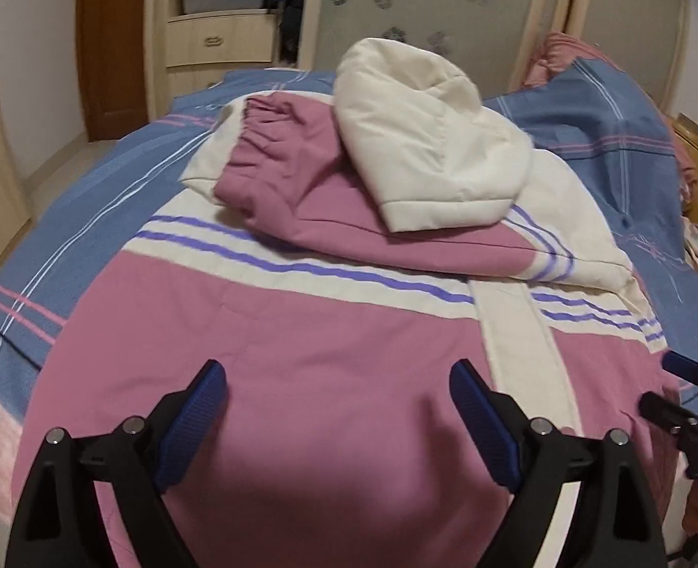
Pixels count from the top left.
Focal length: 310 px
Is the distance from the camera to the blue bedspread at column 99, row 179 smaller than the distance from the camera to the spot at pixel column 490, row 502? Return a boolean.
False
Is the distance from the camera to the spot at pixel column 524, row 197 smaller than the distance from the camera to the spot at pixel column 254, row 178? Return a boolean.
False
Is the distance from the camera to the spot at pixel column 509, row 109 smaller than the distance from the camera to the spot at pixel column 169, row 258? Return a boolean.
False
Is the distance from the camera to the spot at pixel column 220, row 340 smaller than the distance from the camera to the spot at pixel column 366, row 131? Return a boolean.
True
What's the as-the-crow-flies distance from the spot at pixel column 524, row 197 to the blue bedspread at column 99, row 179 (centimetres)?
About 44.2 cm
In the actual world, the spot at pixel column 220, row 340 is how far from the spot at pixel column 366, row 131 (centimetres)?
About 15.9 cm
